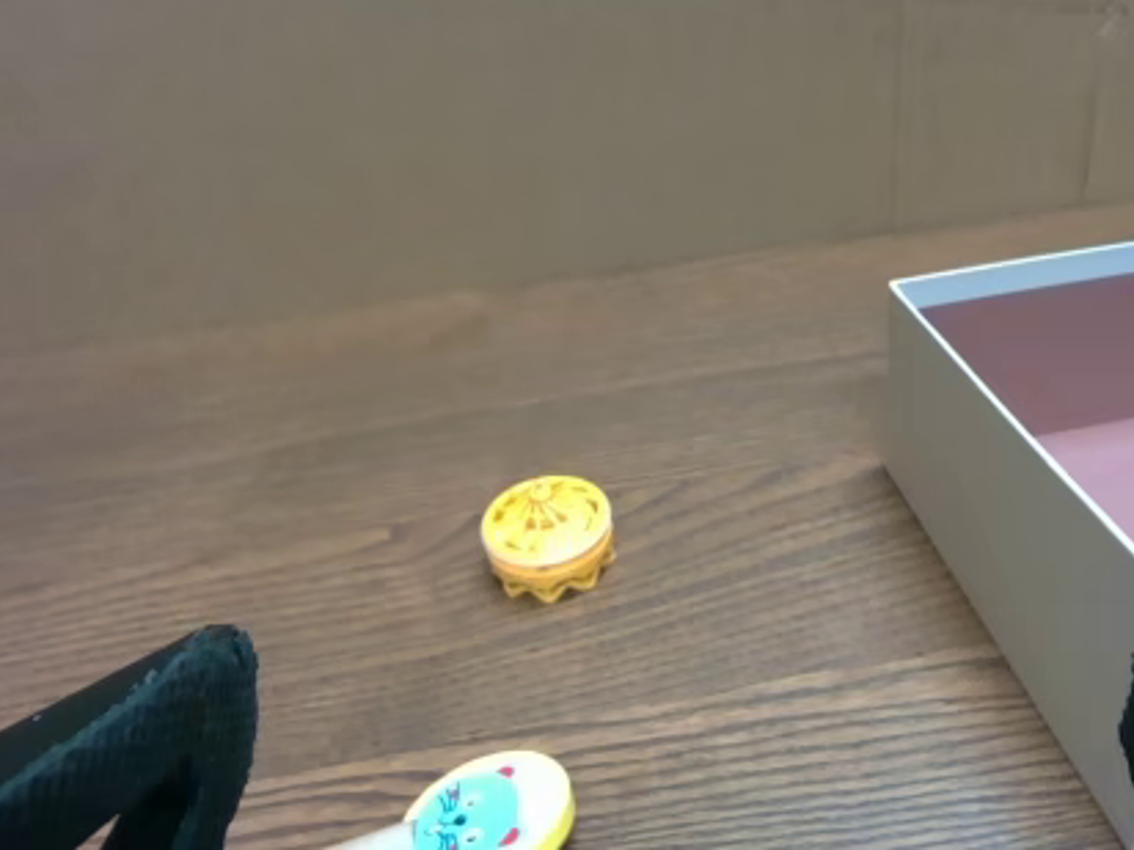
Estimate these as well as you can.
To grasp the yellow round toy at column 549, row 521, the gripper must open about 4.9 cm.
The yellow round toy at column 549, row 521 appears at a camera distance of 34.8 cm.
